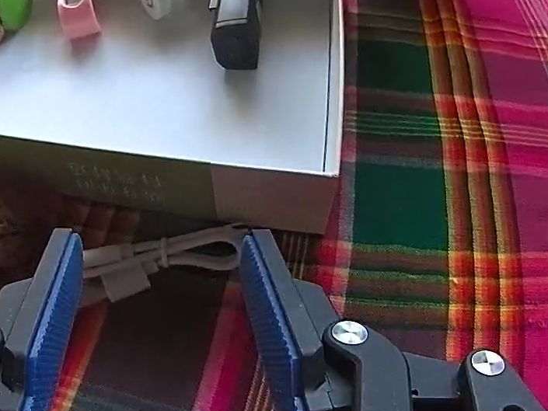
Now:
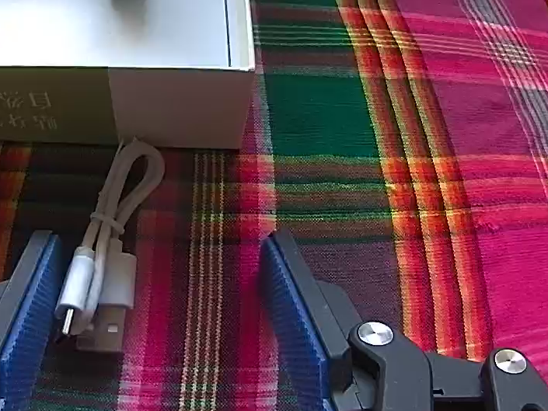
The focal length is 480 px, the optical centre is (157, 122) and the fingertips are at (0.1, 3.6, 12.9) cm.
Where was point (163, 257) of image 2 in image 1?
[241, 325]
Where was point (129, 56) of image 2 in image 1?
[234, 144]
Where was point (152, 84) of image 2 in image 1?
[250, 179]
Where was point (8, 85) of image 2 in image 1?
[125, 167]
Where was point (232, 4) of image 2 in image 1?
[332, 92]
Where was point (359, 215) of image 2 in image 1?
[419, 304]
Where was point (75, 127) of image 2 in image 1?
[179, 204]
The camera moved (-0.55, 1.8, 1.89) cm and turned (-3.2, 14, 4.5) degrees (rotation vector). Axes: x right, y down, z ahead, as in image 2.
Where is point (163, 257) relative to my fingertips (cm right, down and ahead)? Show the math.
In image 1: (241, 325)
Lens distortion: too large to triangulate
Depth by eye ≈ 12.7 cm
Right of the camera = (x - centre x) * depth / focal length = (163 - 157) * 12.7 / 480 = 0.2 cm
Down from the camera = (y - centre y) * depth / focal length = (257 - 122) * 12.7 / 480 = 3.6 cm
Offset = (right, down, depth) - fingertips = (0.2, 3.6, 12.7) - (0.1, 3.6, 12.9) = (0.1, 0.0, -0.2) cm
If I closed now, would that point be between the fingertips? yes
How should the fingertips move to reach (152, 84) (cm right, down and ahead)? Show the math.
In image 1: (250, 179)
Lens distortion: small
Corrected for the turn = (250, 179) rotated by (3.2, -14, -4.5) degrees = (135, 148)
Parallax in y = 148 - 84 = 64 px
Pixels from centre = 148 - 122 = 26 px
Depth = (focal length * move down - pixels from centre * move ahead) / parallax = (480 * 1.8 - 26 * 1.89) / 64 = (864 - 49.14) / 64 = 814.86 / 64 = 12.7 cm
Right of the camera = (x - centre x) * depth / focal length = (152 - 157) * 12.7 / 480 = -0.1 cm
Down from the camera = (y - centre y) * depth / focal length = (84 - 122) * 12.7 / 480 = -1.0 cm
Offset = (right, down, depth) - fingertips = (-0.1, -1.0, 12.7) - (0.1, 3.6, 12.9) = (-0.2, -4.6, -0.2) cm
If I closed now, would that point be between the fingertips? no
